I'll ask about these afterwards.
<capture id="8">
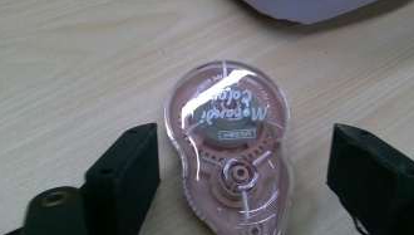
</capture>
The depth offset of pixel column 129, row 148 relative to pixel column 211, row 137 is -1.1 inches.
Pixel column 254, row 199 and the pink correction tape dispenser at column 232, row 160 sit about 0.6 inches from each other.
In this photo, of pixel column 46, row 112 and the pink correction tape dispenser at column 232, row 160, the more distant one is pixel column 46, row 112.
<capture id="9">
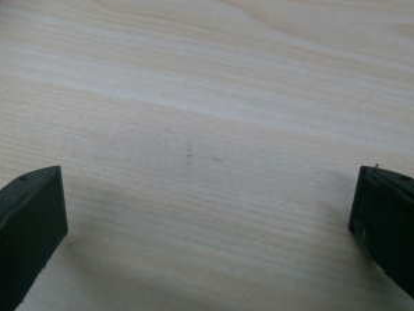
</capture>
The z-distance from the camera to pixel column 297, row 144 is 4.6 inches.
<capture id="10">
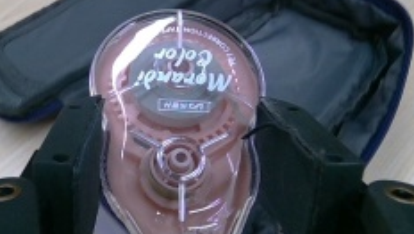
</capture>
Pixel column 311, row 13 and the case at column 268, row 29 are 1.3 inches apart.
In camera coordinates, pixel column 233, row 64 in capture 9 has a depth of 5.2 inches.
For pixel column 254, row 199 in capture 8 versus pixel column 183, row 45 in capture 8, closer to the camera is pixel column 254, row 199 in capture 8.
